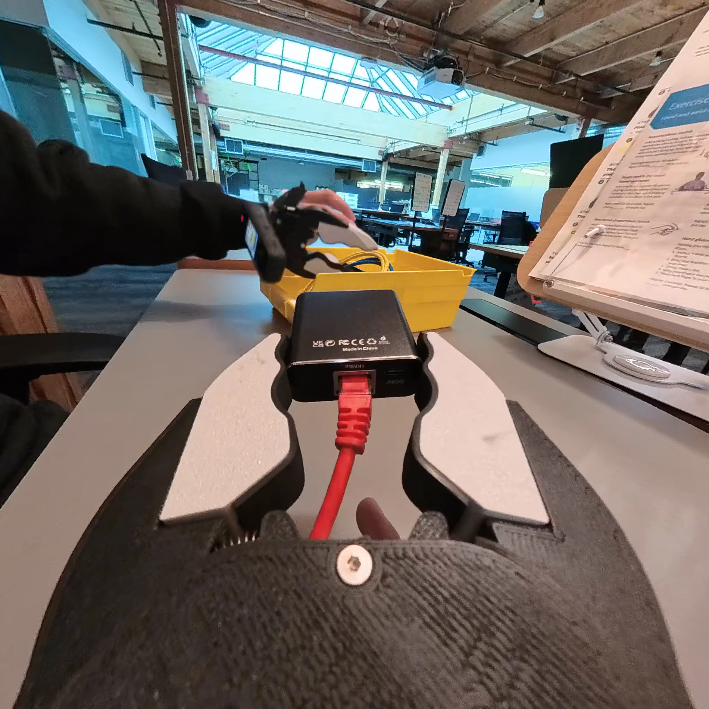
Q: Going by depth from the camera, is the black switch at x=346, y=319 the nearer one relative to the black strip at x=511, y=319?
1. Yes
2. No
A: 1
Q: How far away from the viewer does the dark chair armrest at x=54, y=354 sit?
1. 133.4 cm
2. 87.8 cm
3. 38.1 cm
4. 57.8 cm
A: 3
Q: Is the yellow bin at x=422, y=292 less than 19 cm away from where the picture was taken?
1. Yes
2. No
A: 2
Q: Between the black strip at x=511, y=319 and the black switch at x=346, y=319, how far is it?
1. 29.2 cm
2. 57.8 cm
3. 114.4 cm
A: 2
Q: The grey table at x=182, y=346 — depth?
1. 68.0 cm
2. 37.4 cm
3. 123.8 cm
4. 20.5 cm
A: 2
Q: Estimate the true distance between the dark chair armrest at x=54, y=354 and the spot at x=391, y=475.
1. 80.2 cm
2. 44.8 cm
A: 2
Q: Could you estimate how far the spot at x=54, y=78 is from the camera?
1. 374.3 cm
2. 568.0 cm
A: 1
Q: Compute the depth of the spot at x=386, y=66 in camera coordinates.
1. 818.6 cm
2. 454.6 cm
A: 2
